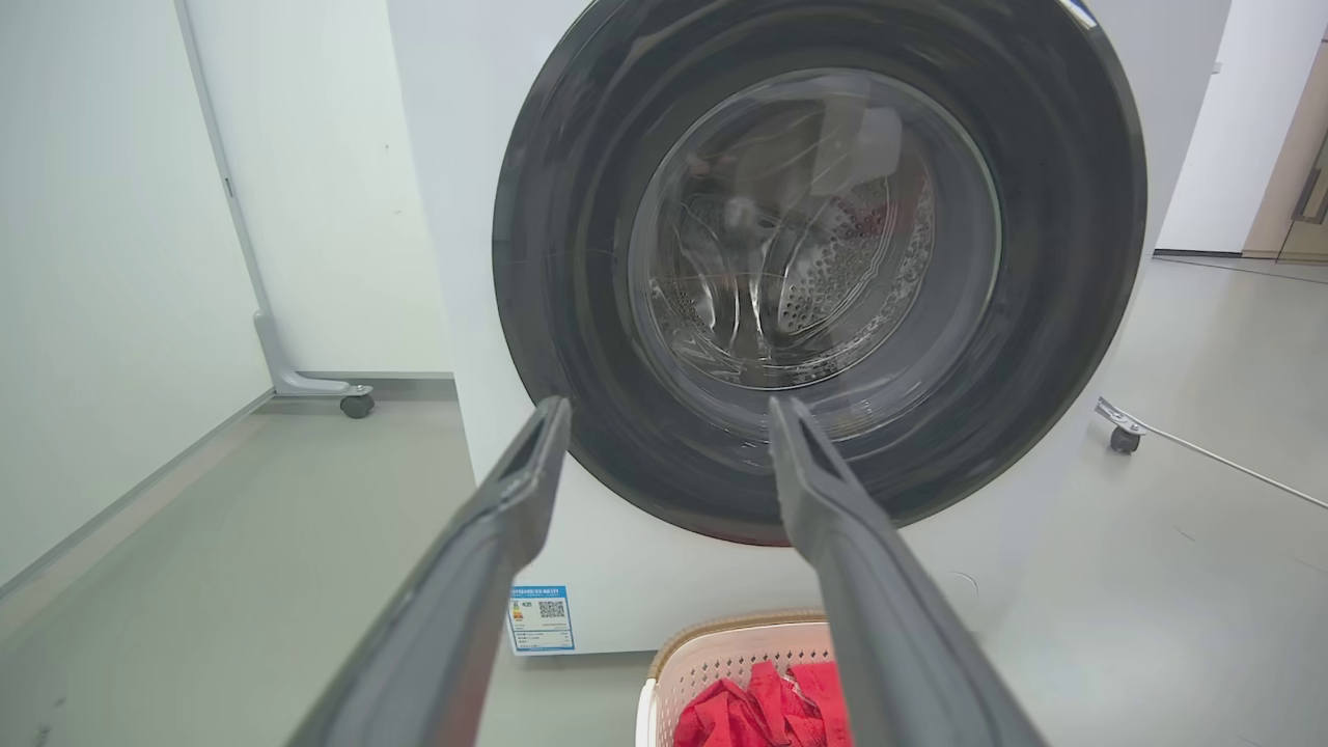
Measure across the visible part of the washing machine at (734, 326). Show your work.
Actual size ≈ 53.8 cm
Opposite edges: (450, 326), (1119, 326)
Size in pixels = 1119 - 450 = 669 px
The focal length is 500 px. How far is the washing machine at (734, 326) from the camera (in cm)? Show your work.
Distance from the camera = focal length * actual size / size in pixels = 500 * 53.8 / 669 = 40.2 cm
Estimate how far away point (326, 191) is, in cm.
94.9
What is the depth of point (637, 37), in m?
0.296
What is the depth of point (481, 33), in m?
0.316
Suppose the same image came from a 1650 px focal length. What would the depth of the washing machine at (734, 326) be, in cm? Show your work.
Distance from the camera = focal length * actual size / size in pixels = 1650 * 53.8 / 669 = 132.7 cm
